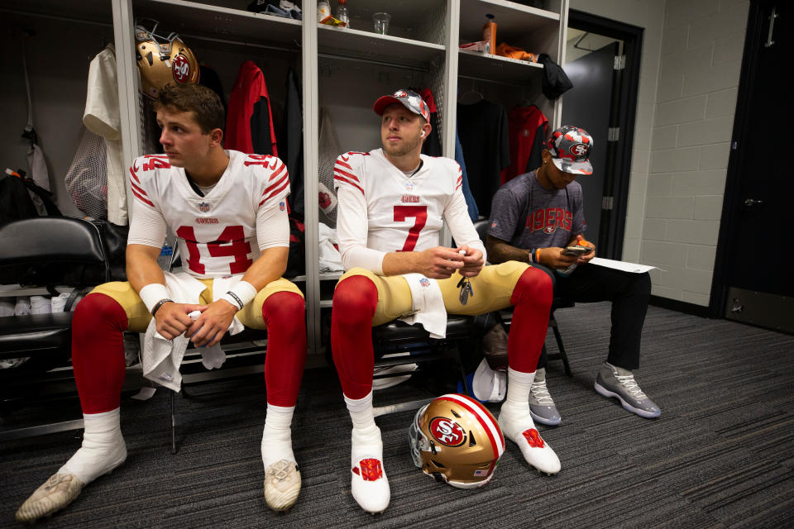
Ignore everything else; how wide is the white towel seen at (174,349)? Round it.
Answer:
0.3 m
From this vantage point, how far off is the man wearing camo cap seen at (545,242)? Round it.
Answer:
2.1 m
Estimate the physical length of the man wearing camo cap seen at (545,242) from the picture. Round it.
Answer:
1.3 m
How far is the white sneaker seen at (369,471) from me, looking through this camera? Round it.
Answer:
1.4 m
Looking at the picture, what's the actual width of the white sneaker seen at (369,471)? Round it.
Answer:
0.1 m
i need the depth for the white sock seen at (98,447)
Round it.
Answer:
1.4 m
